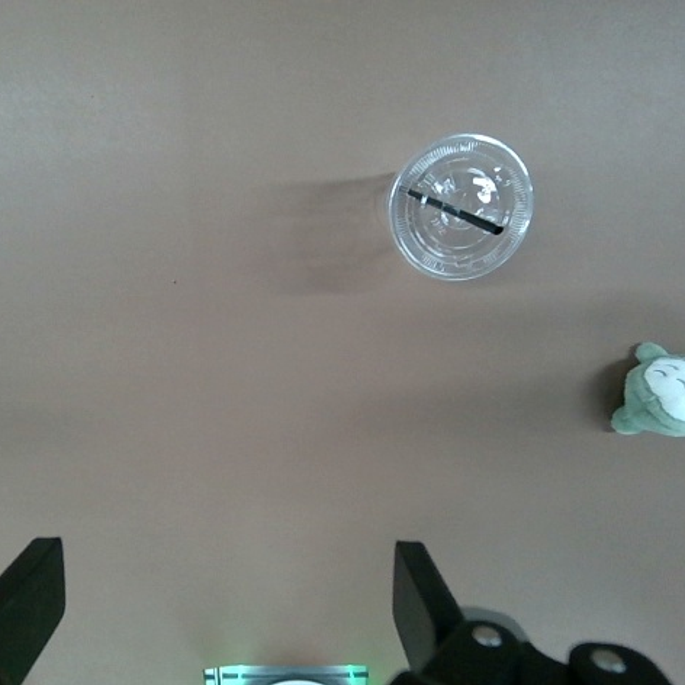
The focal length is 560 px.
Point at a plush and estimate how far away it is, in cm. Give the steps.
Location: (677, 392)
Edge pixels: (671, 434), (677, 354)
Span in the image = √((677 - 671)² + (434 - 354)²) = 80 px
Physical span ≈ 7.5 cm
Distance from the camera = focal length · physical span / span in the image = 560 · 7.5 / 80 = 52.5 cm
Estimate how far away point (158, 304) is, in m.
0.549
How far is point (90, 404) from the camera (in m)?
0.579
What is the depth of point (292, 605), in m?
0.648
